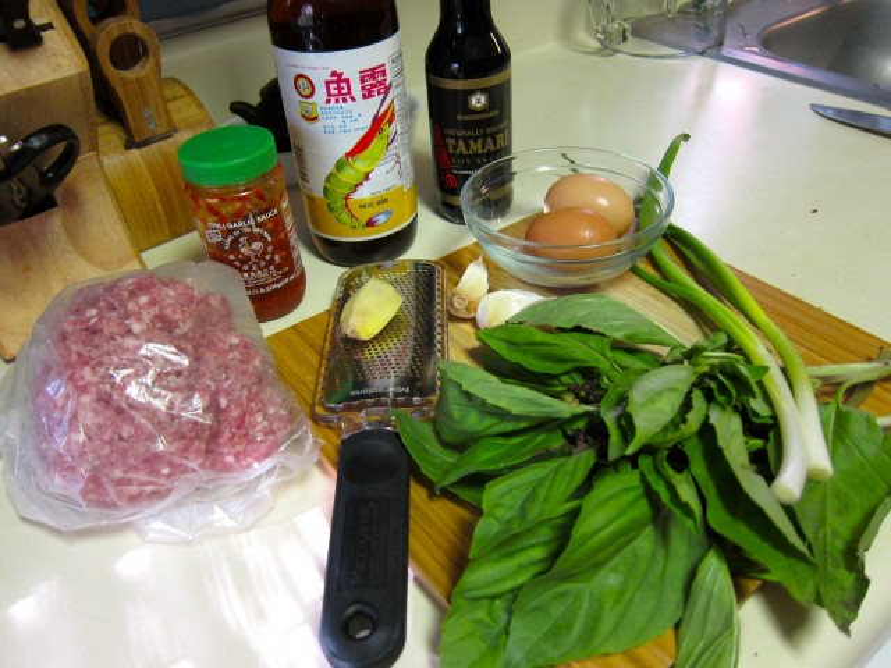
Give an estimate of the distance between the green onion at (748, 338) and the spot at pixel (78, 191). 411mm
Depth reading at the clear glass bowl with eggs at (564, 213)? 718mm
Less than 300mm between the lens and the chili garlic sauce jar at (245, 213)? nope
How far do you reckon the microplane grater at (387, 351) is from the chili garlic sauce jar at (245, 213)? 116mm
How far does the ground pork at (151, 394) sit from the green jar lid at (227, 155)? 144mm
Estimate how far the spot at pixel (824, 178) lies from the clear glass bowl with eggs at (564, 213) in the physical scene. 229mm
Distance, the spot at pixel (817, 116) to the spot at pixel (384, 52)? 413mm
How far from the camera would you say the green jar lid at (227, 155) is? 635mm
